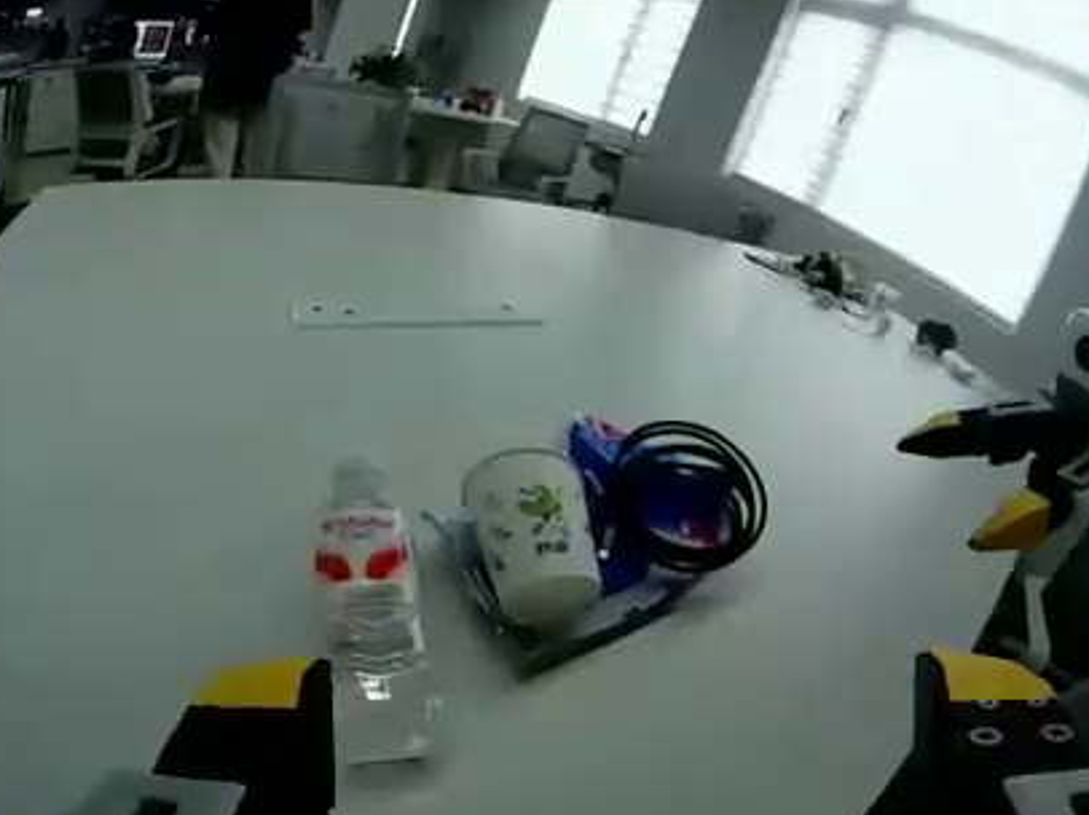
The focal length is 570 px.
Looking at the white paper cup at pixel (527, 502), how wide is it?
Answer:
Approximately 55 millimetres.
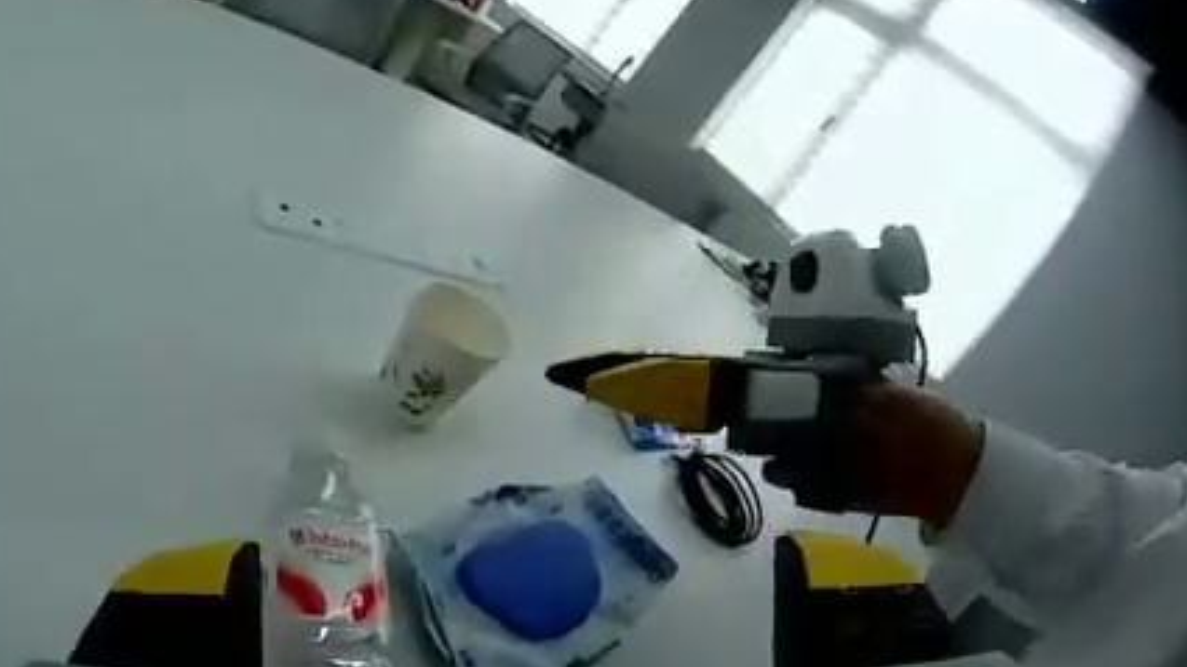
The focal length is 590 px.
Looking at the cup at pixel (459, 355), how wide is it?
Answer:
Approximately 61 millimetres.
